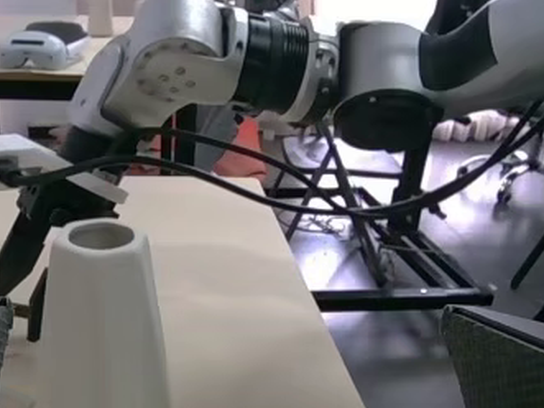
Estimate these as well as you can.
Question: Estimate the true distance between the surface at <153, 306> and the surface at <288, 296>. I need it in cm. No need to be exact. Format: JSON
Answer: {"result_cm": 29}

Question: Which one is farther, camera-wise: the surface at <295, 76> or the surface at <138, 296>? Format: JSON
Answer: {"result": "surface at <295, 76>"}

Question: is the surface at <493, 318> more distant from the lens than the surface at <288, 296>
Format: JSON
Answer: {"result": false}

Question: Given the surface at <153, 306> and the surface at <444, 69>, return the one farther from the camera. Format: JSON
Answer: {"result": "surface at <444, 69>"}

Question: Can you measure the surface at <444, 69> to the surface at <138, 296>? I need it in cm. No need to be exact. Format: JSON
Answer: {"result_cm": 24}

Question: How far from the camera would you say the surface at <235, 102> is? I need it in cm. No need to be exact. Format: JSON
Answer: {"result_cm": 43}

